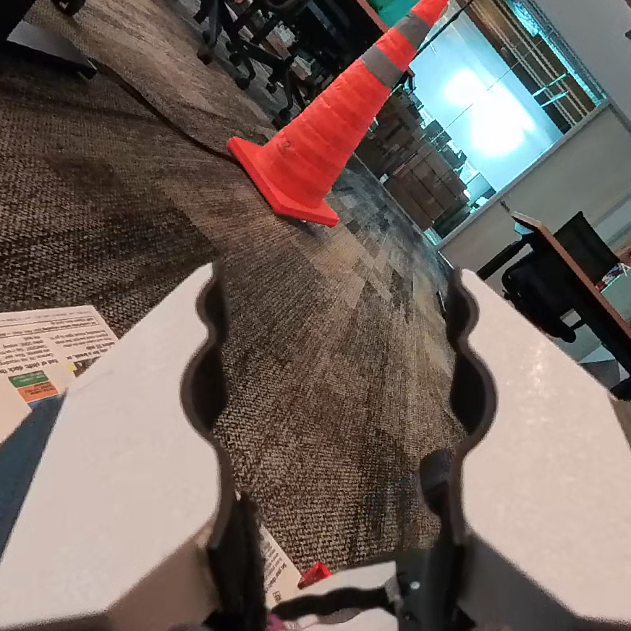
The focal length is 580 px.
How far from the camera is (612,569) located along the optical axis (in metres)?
0.065

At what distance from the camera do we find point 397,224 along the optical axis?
15.465 ft

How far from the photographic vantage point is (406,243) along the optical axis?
4232 mm

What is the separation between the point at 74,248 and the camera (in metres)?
0.694

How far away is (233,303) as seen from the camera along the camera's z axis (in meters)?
0.945

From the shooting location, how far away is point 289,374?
0.913m

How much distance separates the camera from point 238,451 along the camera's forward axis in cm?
66.1

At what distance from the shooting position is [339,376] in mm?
1092

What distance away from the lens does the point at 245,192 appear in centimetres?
152.9
